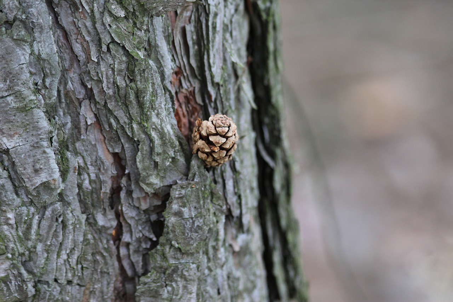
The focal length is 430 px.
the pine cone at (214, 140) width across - 3.0 centimeters.
